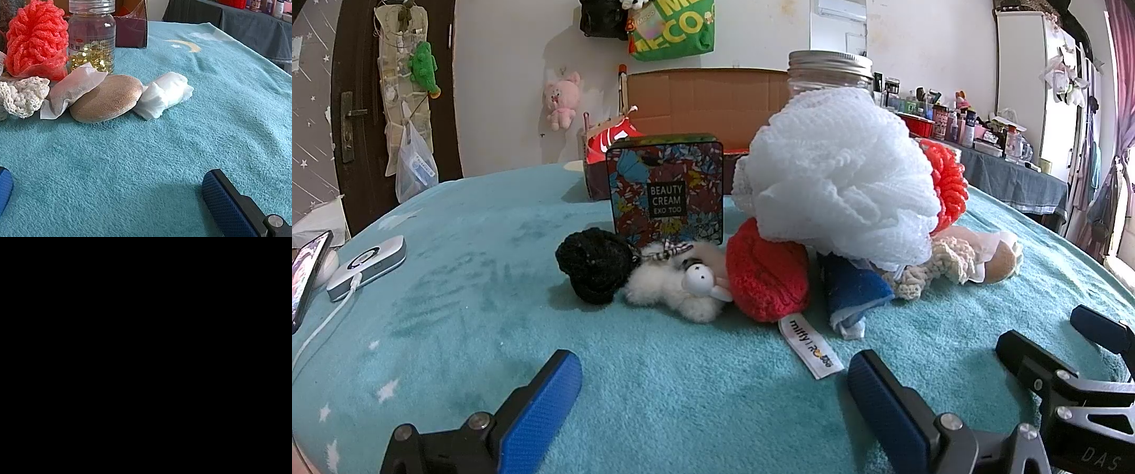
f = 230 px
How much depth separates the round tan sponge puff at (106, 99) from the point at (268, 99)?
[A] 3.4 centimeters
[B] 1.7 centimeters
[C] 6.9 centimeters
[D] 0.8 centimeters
C

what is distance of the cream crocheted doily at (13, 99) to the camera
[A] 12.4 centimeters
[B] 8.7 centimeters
A

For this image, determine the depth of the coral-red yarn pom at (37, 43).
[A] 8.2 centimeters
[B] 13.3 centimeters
B

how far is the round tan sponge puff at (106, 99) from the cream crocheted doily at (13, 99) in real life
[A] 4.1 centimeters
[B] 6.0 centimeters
B

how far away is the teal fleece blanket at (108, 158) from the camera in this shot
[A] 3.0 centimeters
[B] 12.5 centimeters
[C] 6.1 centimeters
B

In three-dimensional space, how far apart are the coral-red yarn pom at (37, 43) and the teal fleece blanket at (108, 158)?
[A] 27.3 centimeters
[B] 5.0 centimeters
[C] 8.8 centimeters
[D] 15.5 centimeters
C

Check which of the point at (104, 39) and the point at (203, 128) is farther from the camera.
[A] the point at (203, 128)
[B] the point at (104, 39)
B

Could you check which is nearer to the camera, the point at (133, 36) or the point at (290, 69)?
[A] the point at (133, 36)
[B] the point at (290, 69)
A

